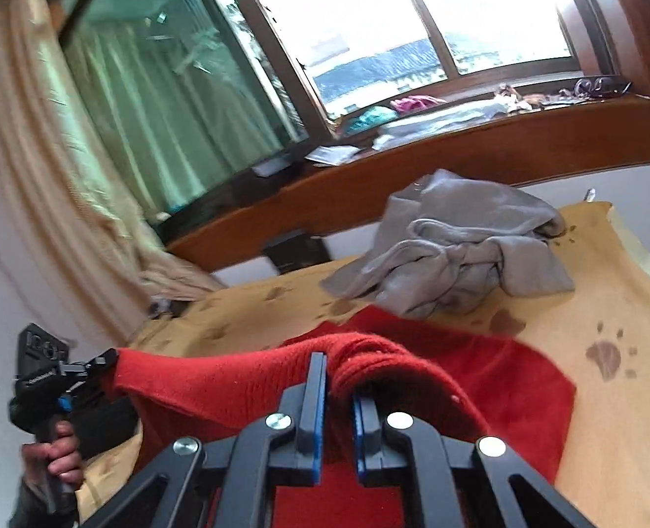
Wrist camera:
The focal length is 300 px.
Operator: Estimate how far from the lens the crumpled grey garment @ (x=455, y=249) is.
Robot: About 0.308 meters.
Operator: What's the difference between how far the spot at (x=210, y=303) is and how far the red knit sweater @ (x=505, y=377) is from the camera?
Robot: About 0.492 meters.
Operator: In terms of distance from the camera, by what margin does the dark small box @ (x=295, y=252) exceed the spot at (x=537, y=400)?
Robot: About 0.403 meters.
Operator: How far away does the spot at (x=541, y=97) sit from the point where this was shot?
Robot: About 0.329 meters.
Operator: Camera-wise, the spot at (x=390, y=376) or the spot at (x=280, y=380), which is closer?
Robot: The spot at (x=390, y=376).
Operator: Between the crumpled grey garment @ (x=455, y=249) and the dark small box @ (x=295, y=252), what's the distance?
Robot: About 0.340 meters.
